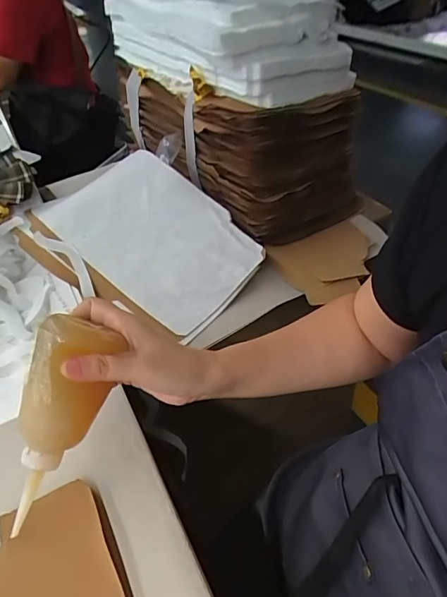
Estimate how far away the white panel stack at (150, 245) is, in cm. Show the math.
Edge pixels: (92, 181), (232, 298)
Actual size ≈ 25.2 cm
Size in the image = sqrt((232 - 92)^2 + (298 - 181)^2) = 182 px
Focal length ≈ 440 px
Distance from the camera = focal length * actual size / size in the image = 440 * 25.2 / 182 = 60.9 cm
